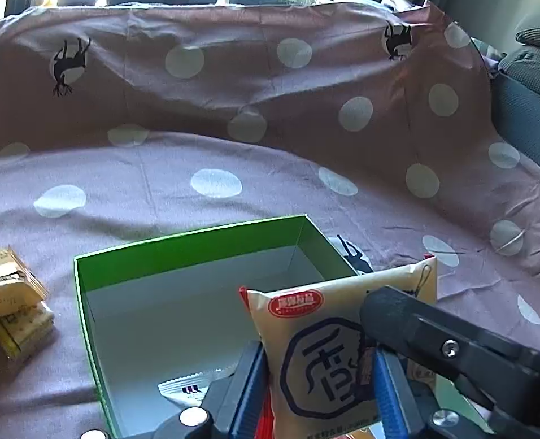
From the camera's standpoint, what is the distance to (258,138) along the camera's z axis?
0.578 m

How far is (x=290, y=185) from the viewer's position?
19.60 inches

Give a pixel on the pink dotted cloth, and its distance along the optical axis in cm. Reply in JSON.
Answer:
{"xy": [213, 179], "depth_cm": 45.8}

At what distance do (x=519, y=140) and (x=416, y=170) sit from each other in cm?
26.2

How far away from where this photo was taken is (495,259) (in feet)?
1.702

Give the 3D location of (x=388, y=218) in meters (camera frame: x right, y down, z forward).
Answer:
(0.179, -0.003, 0.508)

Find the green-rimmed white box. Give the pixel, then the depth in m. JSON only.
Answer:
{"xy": [190, 258], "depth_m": 0.273}

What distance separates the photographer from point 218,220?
0.393 metres

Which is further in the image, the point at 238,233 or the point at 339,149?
the point at 339,149

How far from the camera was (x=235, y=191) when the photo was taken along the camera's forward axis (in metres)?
0.447

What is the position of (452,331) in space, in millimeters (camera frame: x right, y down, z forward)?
(51, 31, 83)

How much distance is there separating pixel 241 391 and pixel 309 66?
60.6 centimetres

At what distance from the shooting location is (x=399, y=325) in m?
0.100

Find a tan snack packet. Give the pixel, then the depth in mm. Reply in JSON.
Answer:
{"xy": [320, 365], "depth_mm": 110}

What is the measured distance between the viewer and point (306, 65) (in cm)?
59.0

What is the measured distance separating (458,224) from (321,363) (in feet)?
1.887

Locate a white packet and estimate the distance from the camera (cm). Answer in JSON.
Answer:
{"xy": [190, 388], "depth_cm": 20.1}

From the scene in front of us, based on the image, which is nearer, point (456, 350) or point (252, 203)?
point (456, 350)

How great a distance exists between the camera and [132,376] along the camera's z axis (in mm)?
226

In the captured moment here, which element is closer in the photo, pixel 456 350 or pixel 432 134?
pixel 456 350

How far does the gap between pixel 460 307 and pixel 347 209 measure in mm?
209
